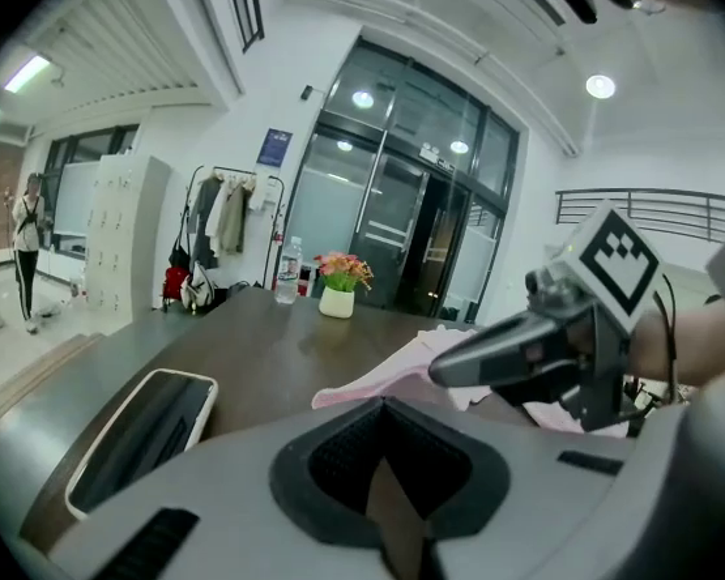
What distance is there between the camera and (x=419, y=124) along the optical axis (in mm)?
2517

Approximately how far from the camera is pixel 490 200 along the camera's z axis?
2898mm

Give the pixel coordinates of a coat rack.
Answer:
(218,222)

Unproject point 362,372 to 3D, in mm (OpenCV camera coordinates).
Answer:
(-1, 141, 319)

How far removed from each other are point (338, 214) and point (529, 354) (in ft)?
8.962

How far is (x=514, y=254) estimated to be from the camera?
2987 millimetres

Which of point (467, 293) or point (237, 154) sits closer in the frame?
point (237, 154)

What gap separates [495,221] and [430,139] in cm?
191.9

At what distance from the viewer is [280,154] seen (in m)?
1.956

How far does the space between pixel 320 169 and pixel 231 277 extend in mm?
1769

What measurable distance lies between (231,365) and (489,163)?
14.535 feet

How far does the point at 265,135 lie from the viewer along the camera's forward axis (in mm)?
1858

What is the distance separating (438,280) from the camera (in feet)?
10.409

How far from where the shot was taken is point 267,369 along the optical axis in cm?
26.6

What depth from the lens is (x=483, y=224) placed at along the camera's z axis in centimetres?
315.8

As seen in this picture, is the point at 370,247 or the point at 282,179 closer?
the point at 282,179

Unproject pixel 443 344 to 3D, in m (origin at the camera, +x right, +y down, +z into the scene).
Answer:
(0.227, 0.153, 0.515)

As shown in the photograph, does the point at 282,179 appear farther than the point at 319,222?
No
